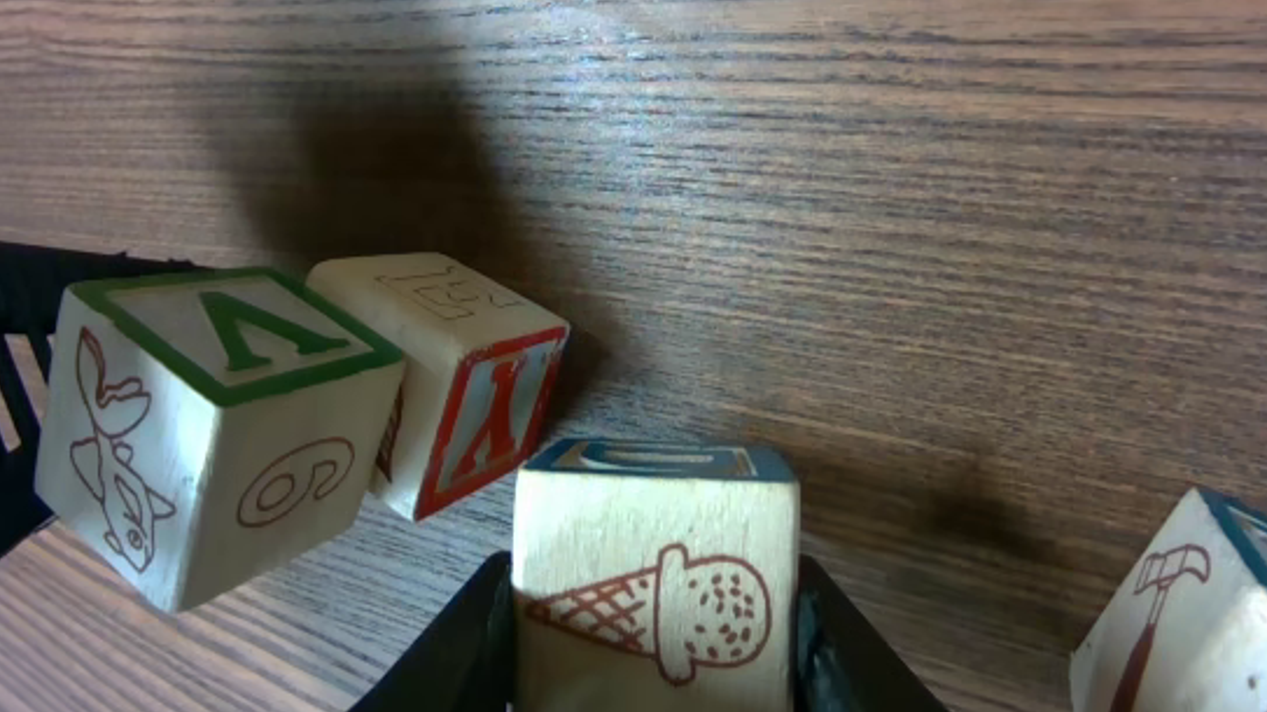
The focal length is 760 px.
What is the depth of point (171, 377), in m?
0.082
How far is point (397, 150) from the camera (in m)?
0.141
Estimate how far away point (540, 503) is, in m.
0.081
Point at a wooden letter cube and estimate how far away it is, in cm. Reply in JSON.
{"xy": [225, 384], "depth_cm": 8.4}
